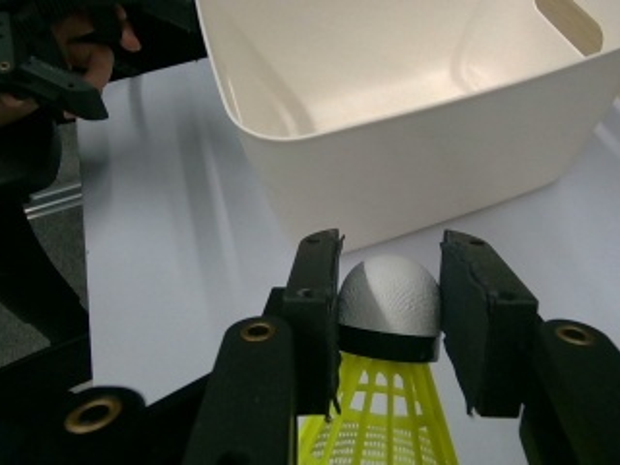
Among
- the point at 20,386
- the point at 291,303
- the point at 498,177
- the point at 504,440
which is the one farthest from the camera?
the point at 20,386

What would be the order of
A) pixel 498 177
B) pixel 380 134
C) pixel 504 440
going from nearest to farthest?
pixel 380 134 < pixel 504 440 < pixel 498 177

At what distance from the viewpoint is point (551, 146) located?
0.276 metres

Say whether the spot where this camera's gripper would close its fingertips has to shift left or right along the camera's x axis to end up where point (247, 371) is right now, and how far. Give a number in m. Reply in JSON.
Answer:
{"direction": "left", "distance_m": 0.028}

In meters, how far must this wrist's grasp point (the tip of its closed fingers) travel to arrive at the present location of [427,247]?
0.229

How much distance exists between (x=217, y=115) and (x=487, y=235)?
0.922 feet

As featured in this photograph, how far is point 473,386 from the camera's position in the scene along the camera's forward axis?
0.076 meters

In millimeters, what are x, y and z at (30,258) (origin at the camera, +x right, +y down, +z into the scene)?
(-276, 26, 441)

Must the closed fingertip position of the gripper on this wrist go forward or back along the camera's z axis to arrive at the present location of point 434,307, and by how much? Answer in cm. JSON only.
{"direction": "back", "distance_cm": 2.0}

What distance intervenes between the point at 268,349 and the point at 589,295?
31.1cm

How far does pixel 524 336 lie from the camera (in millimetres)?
69

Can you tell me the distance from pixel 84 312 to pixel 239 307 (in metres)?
0.317

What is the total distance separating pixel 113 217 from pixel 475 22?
370 mm

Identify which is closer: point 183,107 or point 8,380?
point 183,107

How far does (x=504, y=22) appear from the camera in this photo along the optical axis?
0.356 meters

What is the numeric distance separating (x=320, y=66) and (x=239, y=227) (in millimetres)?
162

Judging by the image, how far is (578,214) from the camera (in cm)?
32.5

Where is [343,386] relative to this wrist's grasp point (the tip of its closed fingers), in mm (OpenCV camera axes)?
(-12, 26, -22)

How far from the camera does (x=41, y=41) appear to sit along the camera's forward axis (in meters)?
0.276

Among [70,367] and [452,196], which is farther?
[70,367]

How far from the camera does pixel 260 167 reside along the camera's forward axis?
0.766 ft

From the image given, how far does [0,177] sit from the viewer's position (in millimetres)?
327

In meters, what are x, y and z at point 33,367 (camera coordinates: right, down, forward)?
(-0.309, 0.152, 0.501)

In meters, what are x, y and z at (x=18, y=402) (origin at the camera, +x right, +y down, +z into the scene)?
(-0.227, 0.133, 0.350)

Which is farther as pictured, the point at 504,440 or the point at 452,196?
the point at 452,196

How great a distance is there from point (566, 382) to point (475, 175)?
0.808 feet

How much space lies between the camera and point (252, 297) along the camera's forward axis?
0.326 metres
